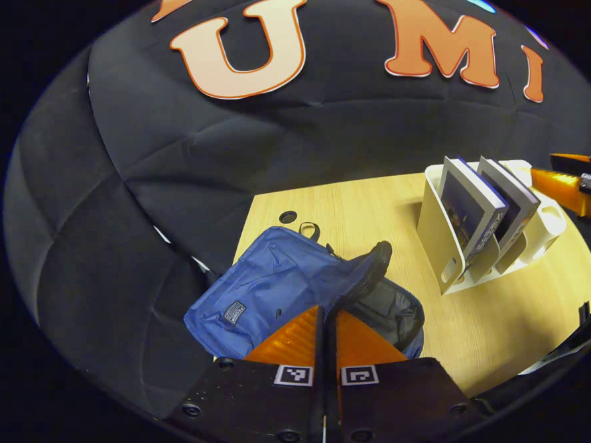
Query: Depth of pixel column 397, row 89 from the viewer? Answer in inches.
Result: 14.6 in
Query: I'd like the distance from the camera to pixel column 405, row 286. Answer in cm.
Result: 39.1 cm
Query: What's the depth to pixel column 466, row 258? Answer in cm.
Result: 28.7 cm
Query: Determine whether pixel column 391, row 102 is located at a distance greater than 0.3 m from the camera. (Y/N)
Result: Y
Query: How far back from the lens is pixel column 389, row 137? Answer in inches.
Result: 20.0 in
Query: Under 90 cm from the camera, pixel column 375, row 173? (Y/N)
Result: Y
